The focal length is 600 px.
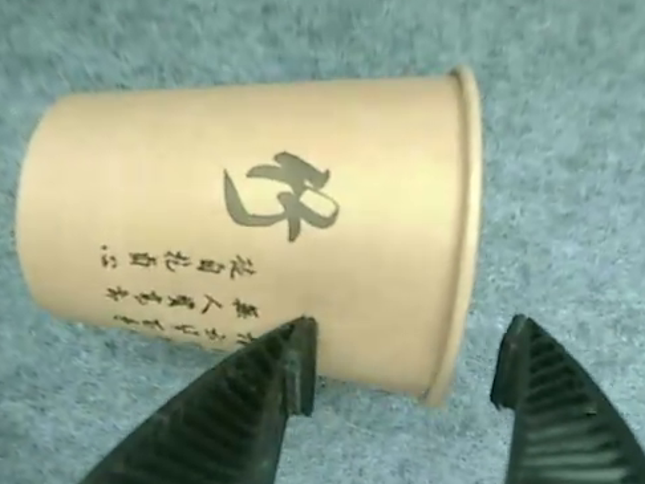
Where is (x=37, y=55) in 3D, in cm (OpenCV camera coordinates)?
(-6.9, -4.6, 14.9)

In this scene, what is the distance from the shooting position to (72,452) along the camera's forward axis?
0.617 feet

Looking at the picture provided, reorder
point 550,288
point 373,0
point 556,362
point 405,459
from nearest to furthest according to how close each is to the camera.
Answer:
point 556,362 → point 373,0 → point 550,288 → point 405,459

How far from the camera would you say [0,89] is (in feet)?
0.500

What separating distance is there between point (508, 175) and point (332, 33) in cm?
5.9

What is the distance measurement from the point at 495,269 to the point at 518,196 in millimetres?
22

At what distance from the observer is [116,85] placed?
0.497 feet

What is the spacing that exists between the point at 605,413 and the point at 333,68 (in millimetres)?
99

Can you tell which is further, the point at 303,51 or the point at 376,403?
the point at 376,403

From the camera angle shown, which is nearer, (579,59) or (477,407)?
(579,59)

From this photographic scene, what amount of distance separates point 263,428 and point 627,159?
0.392 ft

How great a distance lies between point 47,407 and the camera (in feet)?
0.598

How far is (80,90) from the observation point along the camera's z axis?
0.152 m

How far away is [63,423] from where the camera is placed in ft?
0.604

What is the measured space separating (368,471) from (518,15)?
14.0cm

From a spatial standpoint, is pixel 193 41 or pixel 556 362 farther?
pixel 193 41

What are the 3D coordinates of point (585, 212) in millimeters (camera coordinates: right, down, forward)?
(72, -8, 161)

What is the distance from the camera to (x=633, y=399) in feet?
0.597

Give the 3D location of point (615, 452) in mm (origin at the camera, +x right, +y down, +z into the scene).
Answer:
(42, 30, 85)

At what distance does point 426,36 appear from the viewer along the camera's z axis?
14.6 centimetres

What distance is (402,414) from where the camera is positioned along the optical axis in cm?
18.3

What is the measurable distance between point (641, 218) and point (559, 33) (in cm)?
5.6

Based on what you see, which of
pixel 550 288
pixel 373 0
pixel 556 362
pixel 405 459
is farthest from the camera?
pixel 405 459
